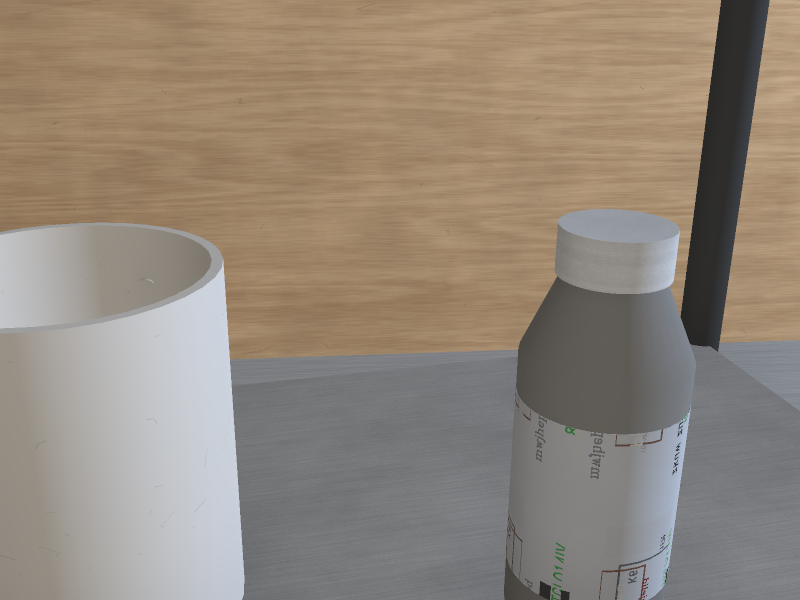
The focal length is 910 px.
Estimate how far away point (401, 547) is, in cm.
29.4
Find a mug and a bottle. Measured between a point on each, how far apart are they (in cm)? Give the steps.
Mug: at (116, 417), depth: about 20.9 cm
Bottle: at (600, 416), depth: about 22.3 cm
Offset in the image plane: about 11.4 cm
Depth offset = 22.3 - 20.9 = 1.4 cm
Total distance = sqrt(offset in the image plane^2 + depth offset^2) = sqrt(11.4^2 + 1.4^2) = 11.5 cm
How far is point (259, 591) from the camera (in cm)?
27.3
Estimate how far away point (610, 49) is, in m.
0.729
